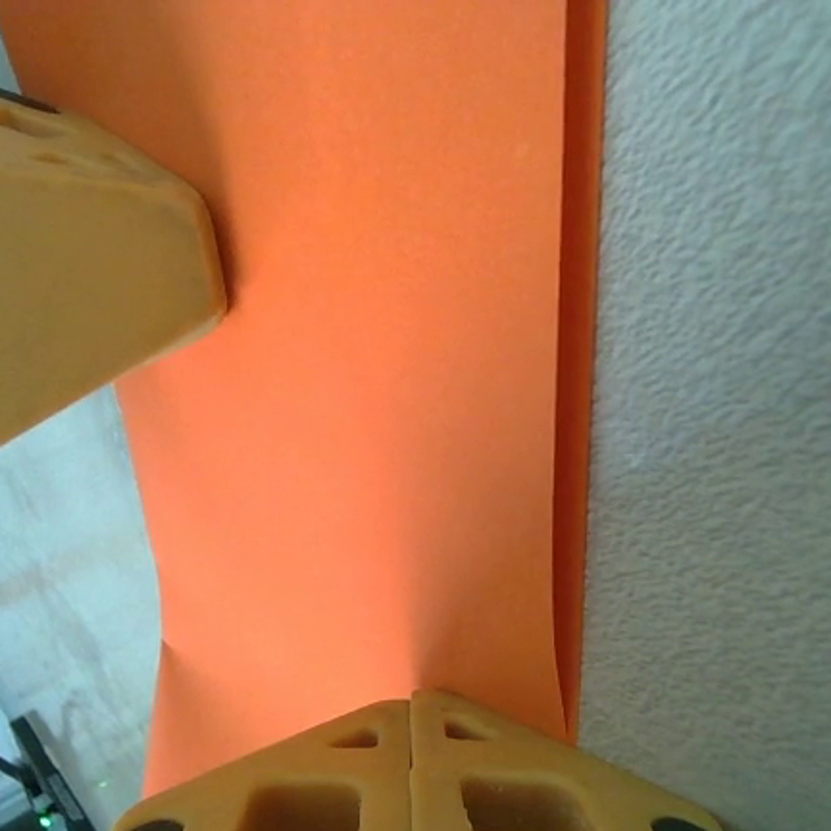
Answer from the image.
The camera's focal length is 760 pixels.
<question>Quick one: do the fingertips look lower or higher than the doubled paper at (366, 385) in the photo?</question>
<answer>Lower.</answer>
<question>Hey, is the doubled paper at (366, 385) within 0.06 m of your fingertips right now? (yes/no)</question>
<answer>Yes.</answer>
